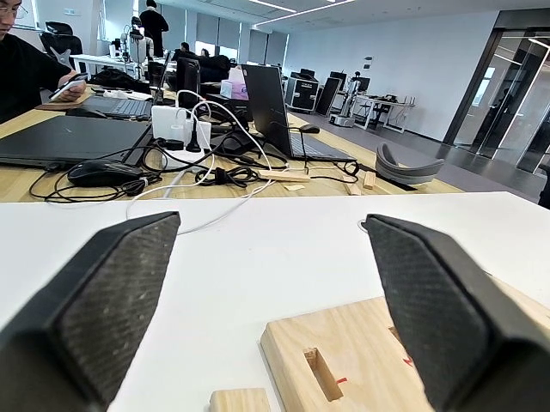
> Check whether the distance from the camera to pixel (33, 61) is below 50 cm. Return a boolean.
False
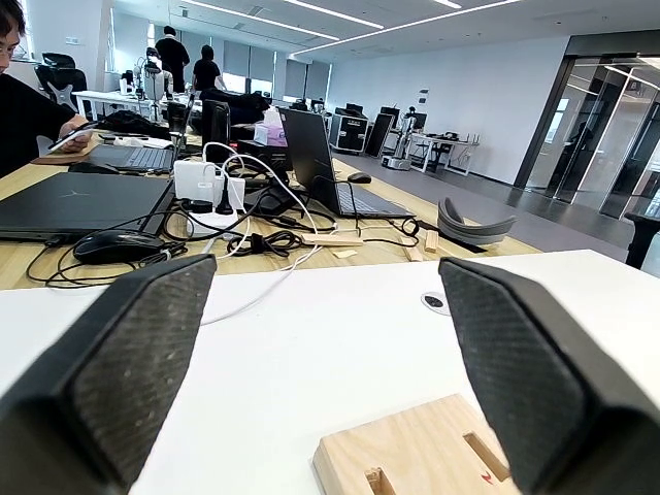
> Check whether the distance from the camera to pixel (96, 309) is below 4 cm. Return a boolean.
False
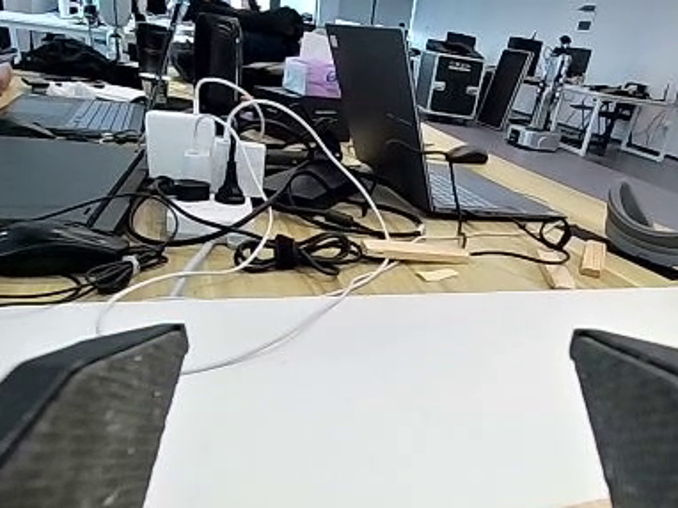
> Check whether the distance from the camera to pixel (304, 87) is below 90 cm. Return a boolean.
False
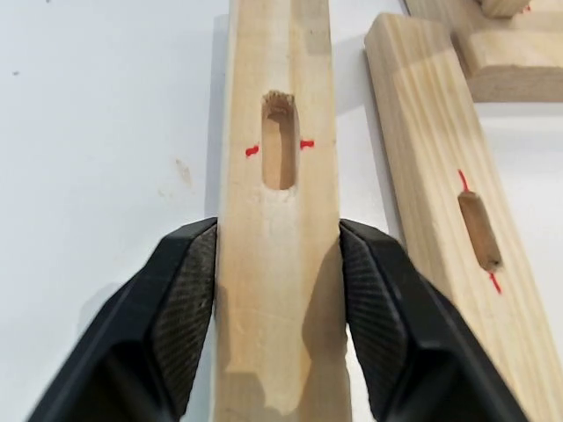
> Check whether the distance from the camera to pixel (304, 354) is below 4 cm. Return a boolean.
False
